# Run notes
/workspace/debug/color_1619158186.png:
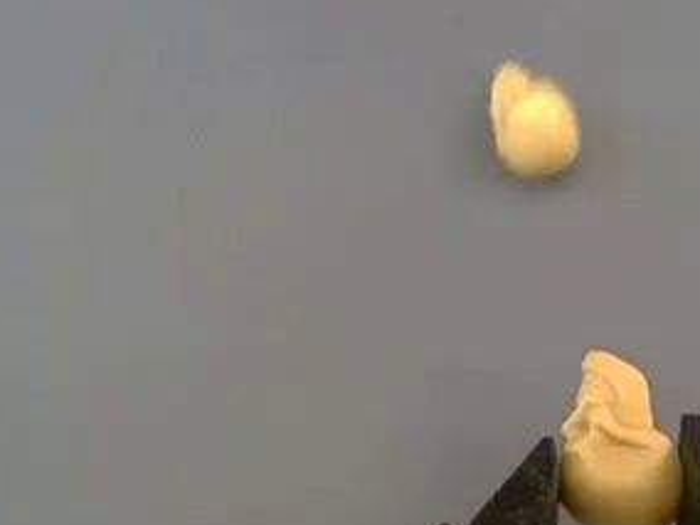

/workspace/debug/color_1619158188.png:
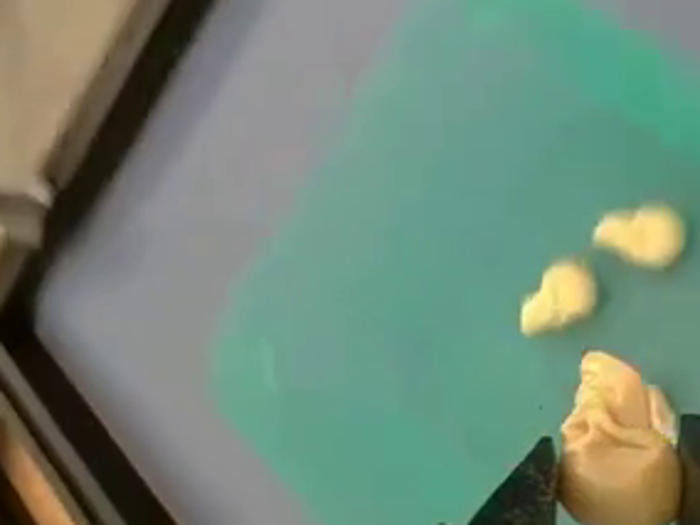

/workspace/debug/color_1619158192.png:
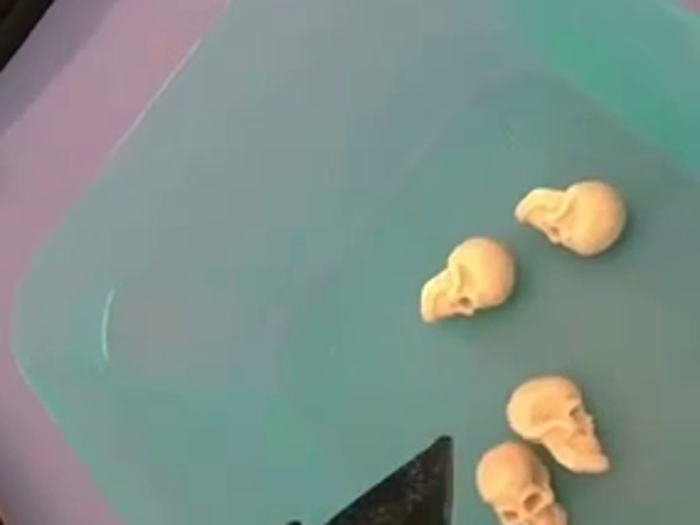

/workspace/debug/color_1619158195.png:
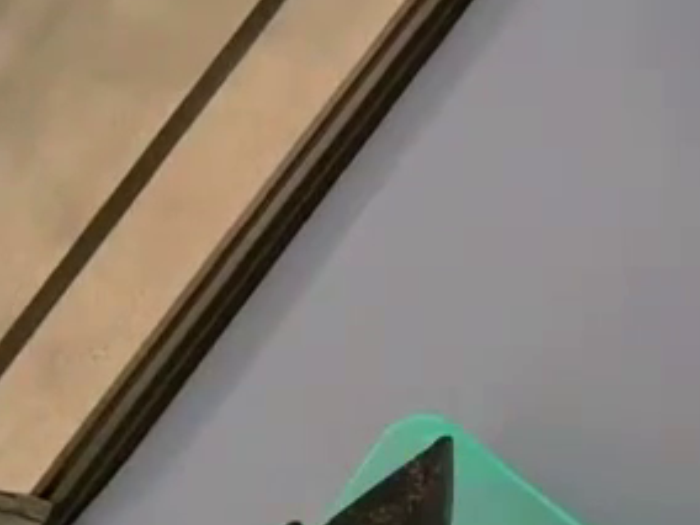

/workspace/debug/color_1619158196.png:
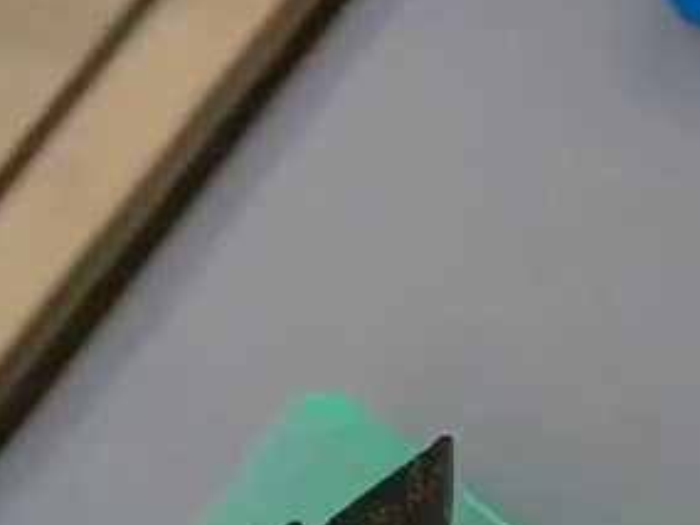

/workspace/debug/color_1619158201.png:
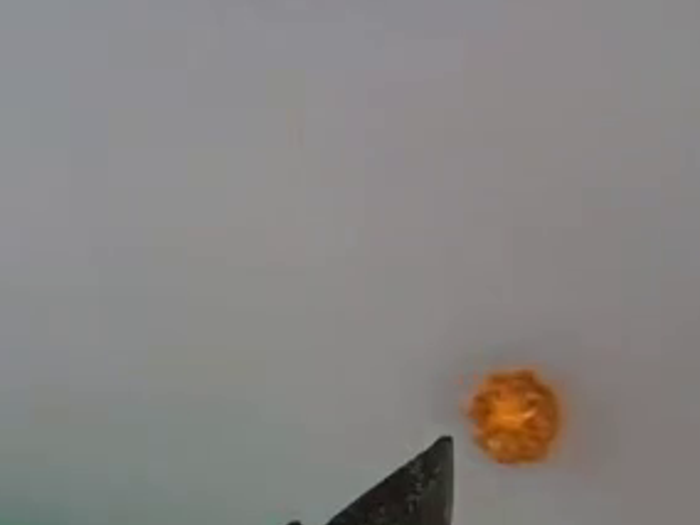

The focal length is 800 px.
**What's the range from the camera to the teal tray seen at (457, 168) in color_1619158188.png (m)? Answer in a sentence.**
I'd estimate 0.254 m.

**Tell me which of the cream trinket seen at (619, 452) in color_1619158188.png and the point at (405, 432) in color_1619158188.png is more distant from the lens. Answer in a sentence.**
The point at (405, 432) in color_1619158188.png is the farther one.

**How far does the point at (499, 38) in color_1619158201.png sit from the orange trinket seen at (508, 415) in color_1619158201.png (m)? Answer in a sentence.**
They're about 0.095 m apart.

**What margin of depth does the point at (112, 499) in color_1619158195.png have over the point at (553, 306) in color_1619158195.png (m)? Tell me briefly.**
Looks like 0.080 m.

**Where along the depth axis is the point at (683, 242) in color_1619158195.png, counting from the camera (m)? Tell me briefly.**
0.313 m, roughly.

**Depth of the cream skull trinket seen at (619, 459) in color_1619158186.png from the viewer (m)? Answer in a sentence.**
Its depth is about 0.090 m.

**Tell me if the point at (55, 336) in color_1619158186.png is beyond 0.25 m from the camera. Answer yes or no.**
no

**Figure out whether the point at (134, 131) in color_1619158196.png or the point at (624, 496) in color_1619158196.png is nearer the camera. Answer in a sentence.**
It looks like the point at (624, 496) in color_1619158196.png is nearer.

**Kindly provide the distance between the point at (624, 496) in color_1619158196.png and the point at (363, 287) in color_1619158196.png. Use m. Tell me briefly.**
Straight line: 0.144 m.

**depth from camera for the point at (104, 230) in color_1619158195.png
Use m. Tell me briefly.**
Depth: 1.792 m.

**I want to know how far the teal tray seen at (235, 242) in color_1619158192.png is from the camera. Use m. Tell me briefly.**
Roughly 0.237 m from the viewpoint.

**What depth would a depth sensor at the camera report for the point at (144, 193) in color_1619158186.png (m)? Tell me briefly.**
Close to 0.156 m.

